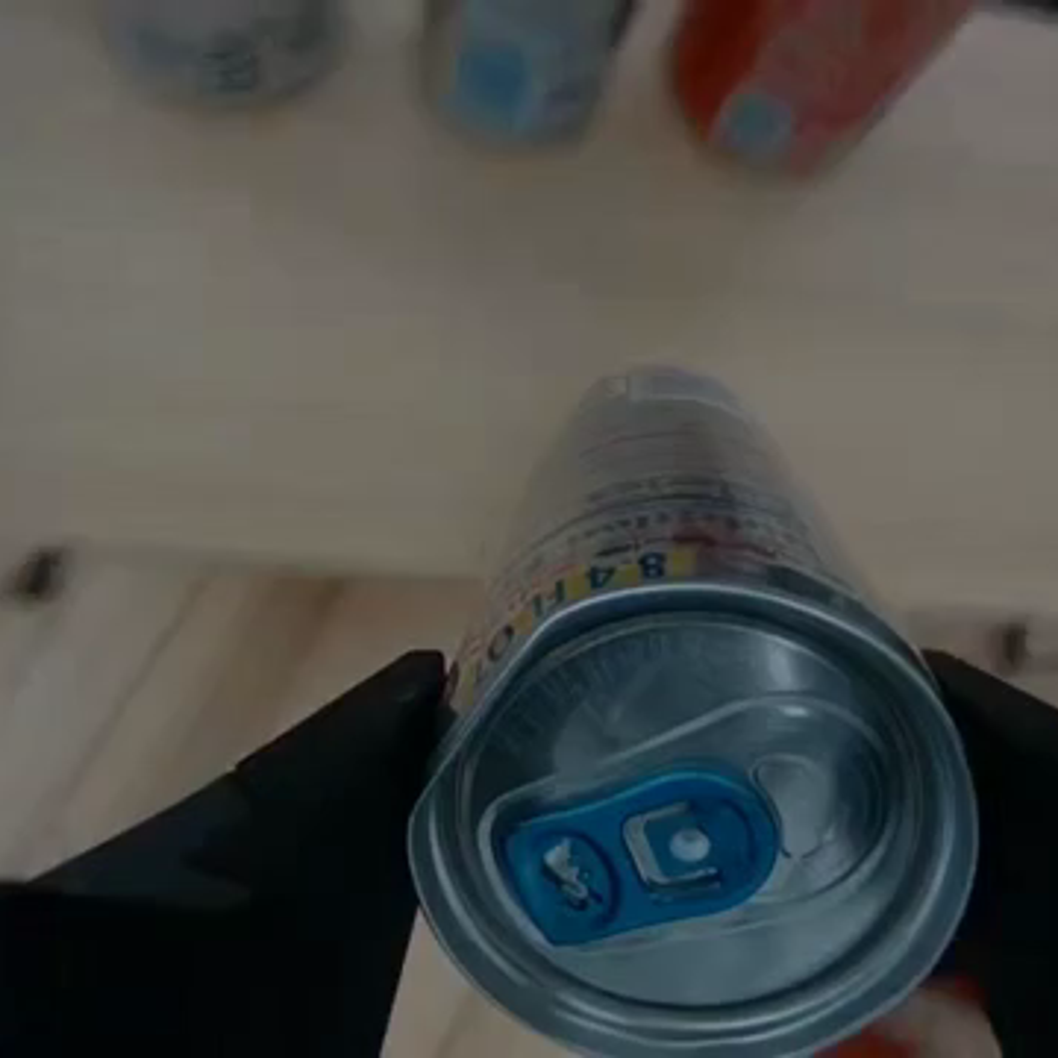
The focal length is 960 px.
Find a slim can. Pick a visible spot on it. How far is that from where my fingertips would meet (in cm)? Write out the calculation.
Where the fingertips would meet: pixel (673, 705), depth: about 11.0 cm
Slim can: pixel (515, 63), depth: about 22.7 cm
Forward = object depth - fingertip depth = 22.7 - 11.0 = 11.7 cm
Right of the fingertips: about -2.7 cm
Down from the fingertips: about -13.3 cm
Straight-line distance = sqrt(forward^2 + right^2 + down^2) = sqrt(11.7^2 + (-2.7)^2 + (-13.3)^2) = 17.9 cm
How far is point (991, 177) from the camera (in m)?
0.290
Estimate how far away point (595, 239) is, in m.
0.257
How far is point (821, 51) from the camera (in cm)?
22.2
